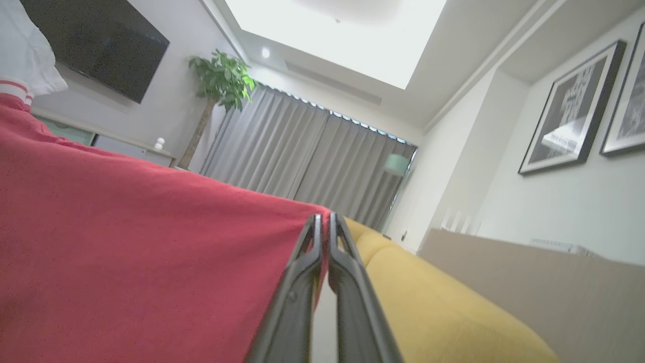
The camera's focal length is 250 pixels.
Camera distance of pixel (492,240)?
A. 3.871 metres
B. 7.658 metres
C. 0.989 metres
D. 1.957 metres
C. 0.989 metres
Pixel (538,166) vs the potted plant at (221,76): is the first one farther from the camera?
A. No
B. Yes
A. No
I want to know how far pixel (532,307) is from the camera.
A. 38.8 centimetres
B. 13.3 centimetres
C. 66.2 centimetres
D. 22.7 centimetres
C. 66.2 centimetres
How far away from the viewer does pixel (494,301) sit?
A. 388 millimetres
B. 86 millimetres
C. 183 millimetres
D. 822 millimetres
D. 822 millimetres
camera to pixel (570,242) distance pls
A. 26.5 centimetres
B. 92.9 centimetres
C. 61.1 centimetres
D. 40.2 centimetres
B. 92.9 centimetres
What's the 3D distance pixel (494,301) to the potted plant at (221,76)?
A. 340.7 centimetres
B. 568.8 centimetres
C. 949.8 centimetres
A. 340.7 centimetres
